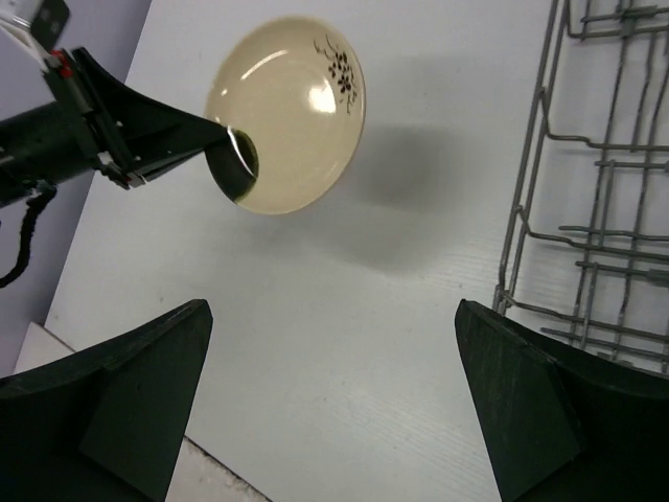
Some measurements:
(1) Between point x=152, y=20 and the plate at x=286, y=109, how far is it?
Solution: Approximately 60.1 cm.
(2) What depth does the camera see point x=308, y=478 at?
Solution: Approximately 40.6 cm.
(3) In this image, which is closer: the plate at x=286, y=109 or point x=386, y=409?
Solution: The plate at x=286, y=109.
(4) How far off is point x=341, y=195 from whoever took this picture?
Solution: Approximately 45.3 cm.
